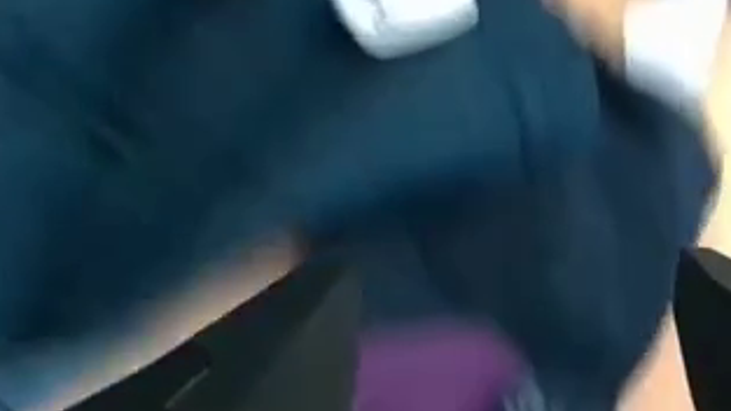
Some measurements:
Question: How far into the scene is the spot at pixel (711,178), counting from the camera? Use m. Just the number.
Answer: 0.183

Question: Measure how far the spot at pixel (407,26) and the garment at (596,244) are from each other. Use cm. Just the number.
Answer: 7.1

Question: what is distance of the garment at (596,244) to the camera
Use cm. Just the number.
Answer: 17.7

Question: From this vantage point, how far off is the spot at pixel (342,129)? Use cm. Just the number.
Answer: 16.7

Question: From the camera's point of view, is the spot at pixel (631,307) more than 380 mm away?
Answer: no

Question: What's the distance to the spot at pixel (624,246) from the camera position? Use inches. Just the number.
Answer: 7.0

